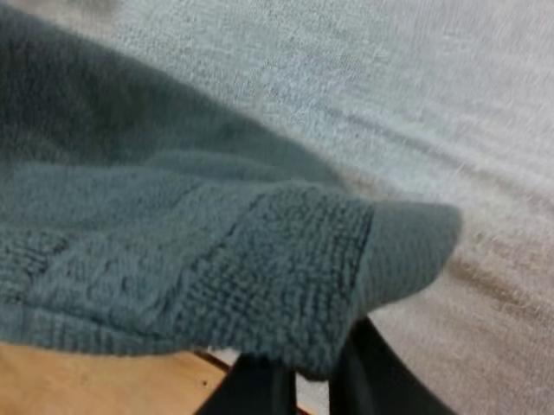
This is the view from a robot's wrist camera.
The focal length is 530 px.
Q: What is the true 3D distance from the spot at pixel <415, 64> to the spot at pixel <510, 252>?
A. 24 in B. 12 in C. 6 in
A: C
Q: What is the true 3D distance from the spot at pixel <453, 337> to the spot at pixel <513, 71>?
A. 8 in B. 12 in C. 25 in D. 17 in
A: A
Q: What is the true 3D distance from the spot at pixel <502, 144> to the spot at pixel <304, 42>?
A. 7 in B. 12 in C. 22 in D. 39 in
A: A
